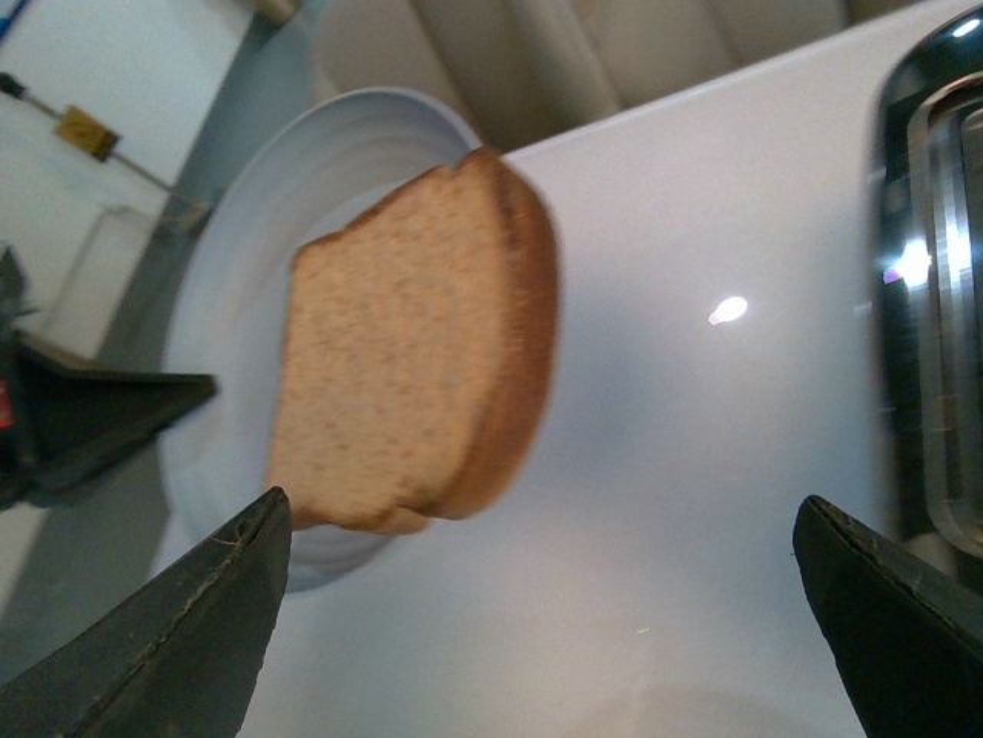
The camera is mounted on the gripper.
<question>Move the jaws to point at the plate at x=363, y=142: how far each way, in inches?</question>
<answer>left by 2.5 inches, then up by 1.0 inches</answer>
<question>To get my fingers lined up with the bread at x=421, y=315, which way and how far do I move sideways, in inches?</question>
<answer>left by 1.1 inches</answer>
<question>How far should I advance the hand so its fingertips are level with the bread at x=421, y=315, in inches?</question>
<answer>3.2 inches</answer>
<question>What is the projected distance from the fingertips to the plate at x=363, y=142 along the approach direction, in inches?</question>
<answer>7.8 inches</answer>
